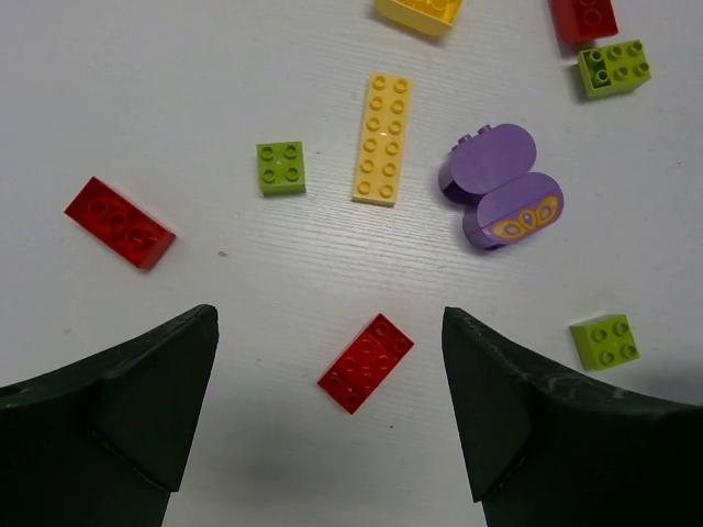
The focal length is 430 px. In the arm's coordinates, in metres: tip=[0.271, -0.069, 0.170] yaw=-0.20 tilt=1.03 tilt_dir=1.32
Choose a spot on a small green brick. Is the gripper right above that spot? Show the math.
Small green brick: pixel (281, 167)
Where the gripper would land: (318, 323)
Offset right in the image ≈ -0.027 m
Offset up in the image ≈ 0.106 m
Image right, in the arm's axes = (cos(yaw), sin(yaw)) = (cos(-0.20), sin(-0.20)) = (0.980, -0.199)
Image up, in the arm's axes = (-sin(yaw), cos(yaw)) = (0.199, 0.980)
Move = offset right · image right + offset up · image up = -0.027 · (0.980, -0.199) + 0.106 · (0.199, 0.980) = (-0.005, 0.109) m
Goal = tip + move = (0.271, -0.069) + (-0.005, 0.109) = (0.266, 0.040) m
Length of the move = √((-0.005)² + 0.109²) = 0.109 m
Lined up (within 0.02 m)? 0.109 ≥ 0.02, so no
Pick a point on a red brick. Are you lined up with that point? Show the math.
Red brick: pixel (366, 362)
Where the gripper would land: (318, 323)
Offset right in the image ≈ 0.032 m
Offset up in the image ≈ -0.026 m
Image right, in the arm's axes = (cos(yaw), sin(yaw)) = (cos(-0.20), sin(-0.20)) = (0.980, -0.199)
Image up, in the arm's axes = (-sin(yaw), cos(yaw)) = (0.199, 0.980)
Move = offset right · image right + offset up · image up = 0.032 · (0.980, -0.199) + (-0.026) · (0.199, 0.980) = (0.026, -0.032) m
Goal = tip + move = (0.271, -0.069) + (0.026, -0.032) = (0.297, -0.101) m
Length of the move = √(0.026² + (-0.032)²) = 0.041 m
Lined up (within 0.02 m)? 0.041 ≥ 0.02, so no
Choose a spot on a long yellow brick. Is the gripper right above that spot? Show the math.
Long yellow brick: pixel (382, 138)
Where the gripper would land: (318, 323)
Offset right in the image ≈ 0.045 m
Offset up in the image ≈ 0.132 m
Image right, in the arm's axes = (cos(yaw), sin(yaw)) = (cos(-0.20), sin(-0.20)) = (0.980, -0.199)
Image up, in the arm's axes = (-sin(yaw), cos(yaw)) = (0.199, 0.980)
Move = offset right · image right + offset up · image up = 0.045 · (0.980, -0.199) + 0.132 · (0.199, 0.980) = (0.070, 0.120) m
Goal = tip + move = (0.271, -0.069) + (0.070, 0.120) = (0.341, 0.051) m
Length of the move = √(0.070² + 0.120²) = 0.139 m
Lined up (within 0.02 m)? 0.139 ≥ 0.02, so no
